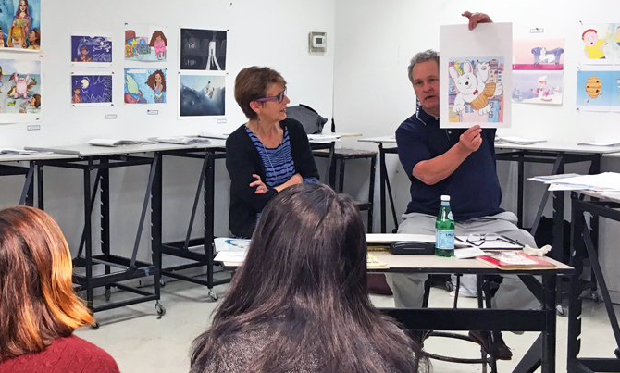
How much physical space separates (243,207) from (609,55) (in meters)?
2.50

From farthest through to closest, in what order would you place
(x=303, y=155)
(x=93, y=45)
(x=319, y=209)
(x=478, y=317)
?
1. (x=93, y=45)
2. (x=303, y=155)
3. (x=478, y=317)
4. (x=319, y=209)

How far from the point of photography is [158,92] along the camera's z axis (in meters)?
4.90

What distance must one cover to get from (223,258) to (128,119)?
8.69 feet

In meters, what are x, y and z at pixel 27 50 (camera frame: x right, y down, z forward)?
(-1.57, -0.76, 4.23)

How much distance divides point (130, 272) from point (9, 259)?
298 centimetres

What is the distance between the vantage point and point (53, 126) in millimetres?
4397

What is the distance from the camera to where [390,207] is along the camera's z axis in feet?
18.7

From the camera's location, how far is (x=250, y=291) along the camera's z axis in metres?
1.32

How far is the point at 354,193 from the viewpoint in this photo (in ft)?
19.5

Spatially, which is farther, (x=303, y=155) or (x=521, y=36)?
(x=521, y=36)

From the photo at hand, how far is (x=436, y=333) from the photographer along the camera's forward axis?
3.42m

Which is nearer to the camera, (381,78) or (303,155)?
(303,155)

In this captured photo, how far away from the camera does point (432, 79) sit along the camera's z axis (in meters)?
3.24

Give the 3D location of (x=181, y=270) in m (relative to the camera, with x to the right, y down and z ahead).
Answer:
(-0.88, 0.58, 5.20)

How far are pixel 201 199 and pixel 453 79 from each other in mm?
2719

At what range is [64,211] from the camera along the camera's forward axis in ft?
14.8

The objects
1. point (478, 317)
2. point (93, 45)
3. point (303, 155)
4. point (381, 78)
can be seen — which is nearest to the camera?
point (478, 317)

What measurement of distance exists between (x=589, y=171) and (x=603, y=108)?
0.51 metres

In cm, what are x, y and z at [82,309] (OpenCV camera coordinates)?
(-43, 23, 143)

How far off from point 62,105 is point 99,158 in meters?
0.51

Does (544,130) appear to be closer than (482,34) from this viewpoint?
No

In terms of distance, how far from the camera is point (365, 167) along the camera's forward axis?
5.86 meters
